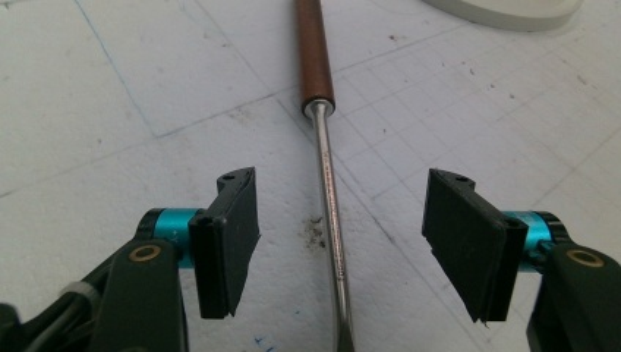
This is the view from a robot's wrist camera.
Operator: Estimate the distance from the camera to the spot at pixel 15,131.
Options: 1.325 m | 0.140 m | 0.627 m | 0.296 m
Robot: 0.140 m
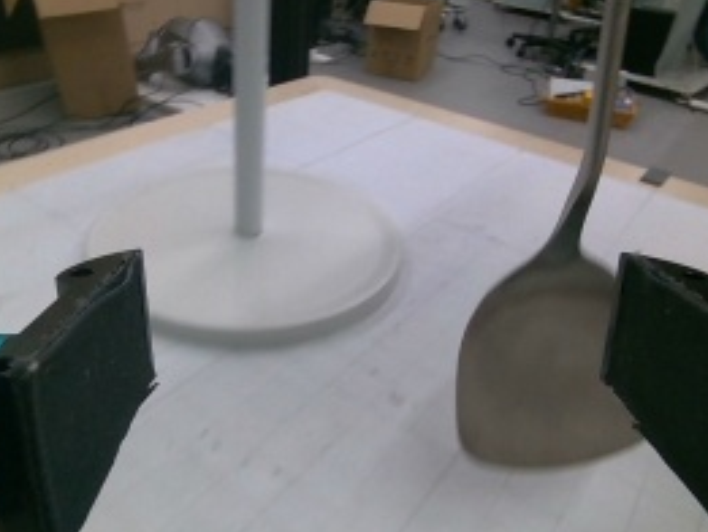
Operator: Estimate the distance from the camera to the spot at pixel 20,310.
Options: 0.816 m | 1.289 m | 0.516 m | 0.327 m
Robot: 0.327 m
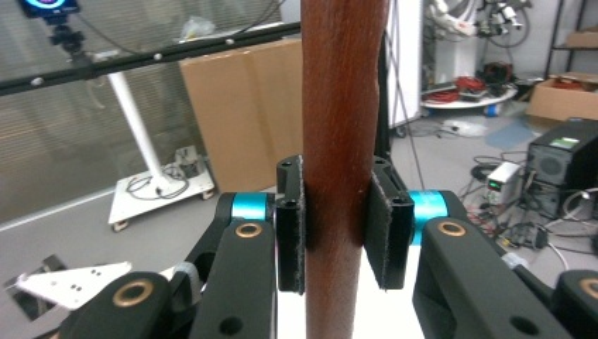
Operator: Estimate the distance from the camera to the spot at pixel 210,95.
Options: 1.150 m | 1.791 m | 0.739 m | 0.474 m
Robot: 1.791 m
